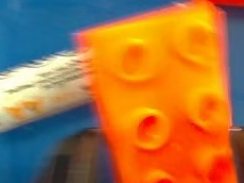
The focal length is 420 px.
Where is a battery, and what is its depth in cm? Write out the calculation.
Location: (31, 91)
Endpoints: (21, 65), (39, 118)
Span in the image = sqrt((39 - 21)^2 + (118 - 65)^2) = 56 px
True span ≈ 1.6 cm
Depth = focal length * true span / span in the image = 420 * 1.6 / 56 = 12.0 cm
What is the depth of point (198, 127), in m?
0.099
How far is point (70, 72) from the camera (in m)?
0.116
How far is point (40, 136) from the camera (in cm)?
12.7
